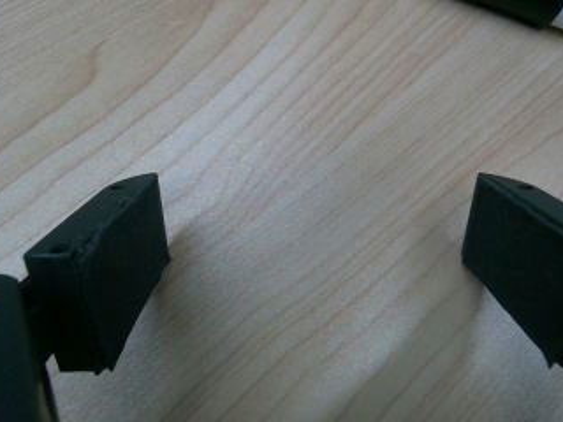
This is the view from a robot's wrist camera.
farther object (point (x=305, y=331) | point (x=41, y=88)) - Point (x=41, y=88).
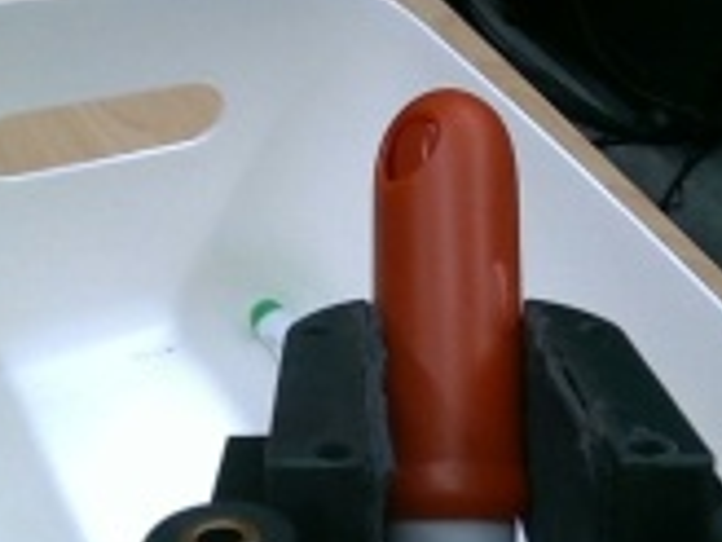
farther object (point (x=424, y=539) | point (x=605, y=50)) - Point (x=605, y=50).
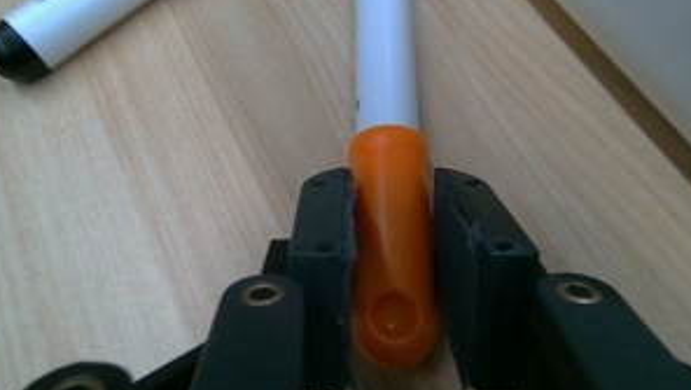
farther object (point (x=24, y=45) | point (x=313, y=216)) - Point (x=24, y=45).
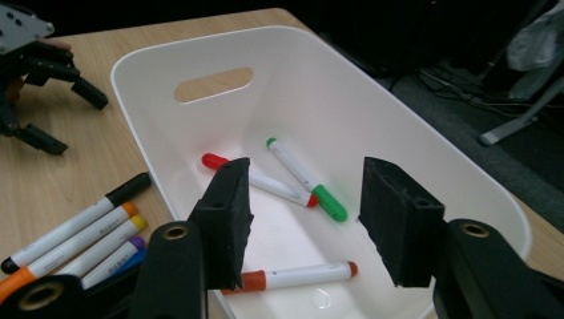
farther object (point (x=496, y=99) | point (x=164, y=209)) - Point (x=496, y=99).
